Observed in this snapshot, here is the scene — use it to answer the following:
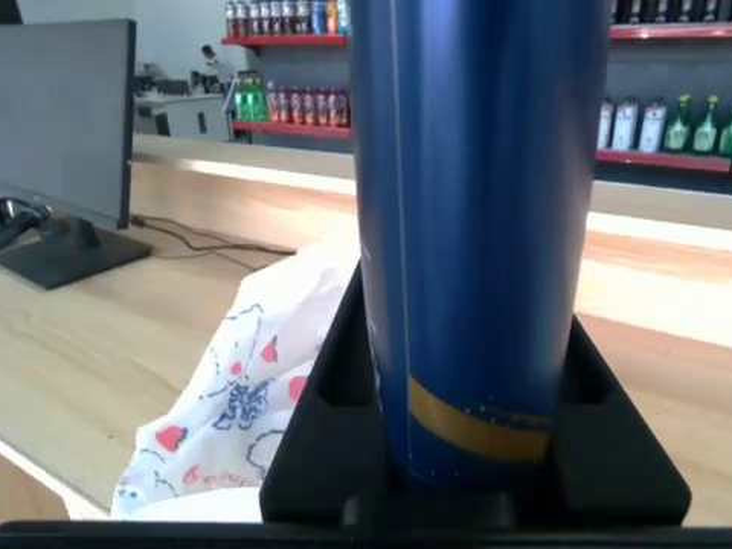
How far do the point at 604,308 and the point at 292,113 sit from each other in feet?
7.407

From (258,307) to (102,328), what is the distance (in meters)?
0.323

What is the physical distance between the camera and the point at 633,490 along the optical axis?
0.207ft

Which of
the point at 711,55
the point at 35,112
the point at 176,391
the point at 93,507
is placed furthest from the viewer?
the point at 711,55

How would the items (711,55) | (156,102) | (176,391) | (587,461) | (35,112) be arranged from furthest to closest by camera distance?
(156,102), (711,55), (35,112), (176,391), (587,461)

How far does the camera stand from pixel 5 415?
1.646ft

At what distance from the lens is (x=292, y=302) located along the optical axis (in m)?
0.457

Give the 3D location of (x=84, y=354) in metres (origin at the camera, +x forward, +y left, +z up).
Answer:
(0.604, 0.324, -0.093)

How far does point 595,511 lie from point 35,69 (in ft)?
3.379

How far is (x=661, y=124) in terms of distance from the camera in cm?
180.7

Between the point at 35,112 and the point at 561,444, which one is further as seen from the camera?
the point at 35,112

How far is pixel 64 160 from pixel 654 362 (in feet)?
2.894

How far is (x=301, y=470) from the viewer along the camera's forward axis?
0.071 meters

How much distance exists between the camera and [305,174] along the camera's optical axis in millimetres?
718

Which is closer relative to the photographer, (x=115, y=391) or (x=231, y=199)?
(x=115, y=391)

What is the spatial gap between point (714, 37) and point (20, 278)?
6.850ft

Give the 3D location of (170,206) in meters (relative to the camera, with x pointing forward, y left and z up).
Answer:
(1.054, 0.397, 0.139)

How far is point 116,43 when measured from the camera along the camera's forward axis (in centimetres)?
72.7

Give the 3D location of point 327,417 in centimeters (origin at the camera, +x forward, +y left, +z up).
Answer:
(7.8, 0.6, -2.2)

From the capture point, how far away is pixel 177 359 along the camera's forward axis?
58.7 centimetres

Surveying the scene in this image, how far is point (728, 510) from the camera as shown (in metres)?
0.357

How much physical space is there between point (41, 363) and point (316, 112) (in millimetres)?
2153
